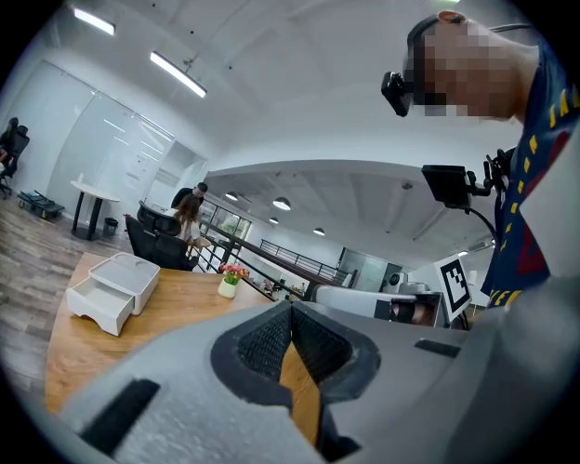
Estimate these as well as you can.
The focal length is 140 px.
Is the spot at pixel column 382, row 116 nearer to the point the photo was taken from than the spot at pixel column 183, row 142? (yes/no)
yes
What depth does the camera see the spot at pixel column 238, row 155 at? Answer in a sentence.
From the lens, the spot at pixel column 238, row 155 is about 251 centimetres away.
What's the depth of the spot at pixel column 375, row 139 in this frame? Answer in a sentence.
In this image, the depth of the spot at pixel column 375, row 139 is roughly 119 centimetres.
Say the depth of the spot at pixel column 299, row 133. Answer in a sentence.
The scene depth at the spot at pixel column 299, row 133 is 180 centimetres.
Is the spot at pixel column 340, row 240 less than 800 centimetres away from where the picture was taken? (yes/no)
yes
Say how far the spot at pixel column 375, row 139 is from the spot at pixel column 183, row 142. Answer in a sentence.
The real-world distance between the spot at pixel column 375, row 139 and the spot at pixel column 183, row 142 is approximately 350 centimetres.
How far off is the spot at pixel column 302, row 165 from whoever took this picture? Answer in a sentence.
The depth of the spot at pixel column 302, row 165 is 168 centimetres.
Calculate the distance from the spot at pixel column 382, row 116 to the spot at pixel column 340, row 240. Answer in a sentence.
The spot at pixel column 382, row 116 and the spot at pixel column 340, row 240 are 541 centimetres apart.
